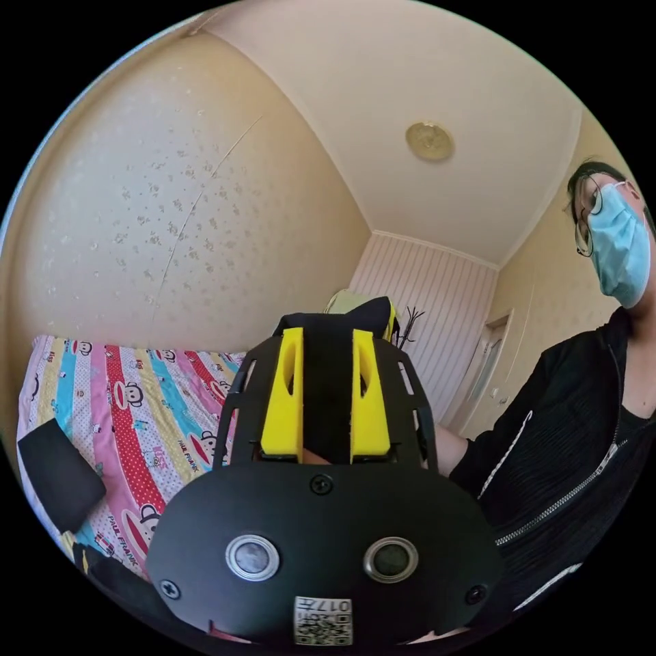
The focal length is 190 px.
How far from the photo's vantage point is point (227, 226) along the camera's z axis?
168.3cm

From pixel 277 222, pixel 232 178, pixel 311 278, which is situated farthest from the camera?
pixel 311 278

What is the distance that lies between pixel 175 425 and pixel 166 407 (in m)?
0.186

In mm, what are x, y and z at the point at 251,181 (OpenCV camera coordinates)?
(-878, -1699, 1602)

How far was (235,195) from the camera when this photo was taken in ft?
5.129

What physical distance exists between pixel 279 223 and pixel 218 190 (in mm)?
940

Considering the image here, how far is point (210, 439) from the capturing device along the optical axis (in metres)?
1.029

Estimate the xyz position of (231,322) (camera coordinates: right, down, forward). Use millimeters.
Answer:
(-1276, -168, 2274)

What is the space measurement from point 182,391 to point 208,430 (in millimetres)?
466

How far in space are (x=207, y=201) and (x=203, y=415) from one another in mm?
1929

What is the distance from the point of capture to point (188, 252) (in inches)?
58.00

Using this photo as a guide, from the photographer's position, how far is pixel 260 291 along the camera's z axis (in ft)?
8.072

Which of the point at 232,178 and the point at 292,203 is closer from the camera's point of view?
the point at 232,178

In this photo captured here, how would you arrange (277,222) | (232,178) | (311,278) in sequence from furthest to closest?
(311,278) → (277,222) → (232,178)

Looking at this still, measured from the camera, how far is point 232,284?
6.808 ft

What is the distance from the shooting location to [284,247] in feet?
8.113

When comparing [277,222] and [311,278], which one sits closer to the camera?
[277,222]

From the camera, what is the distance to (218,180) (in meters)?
1.316

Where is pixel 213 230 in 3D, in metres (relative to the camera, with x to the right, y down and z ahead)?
(-1.203, -1.078, 1.582)

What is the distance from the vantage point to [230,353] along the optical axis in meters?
2.408

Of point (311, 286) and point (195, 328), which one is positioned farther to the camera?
point (311, 286)

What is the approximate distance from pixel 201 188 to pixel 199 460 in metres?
2.205

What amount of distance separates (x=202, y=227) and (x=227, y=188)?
0.486 m
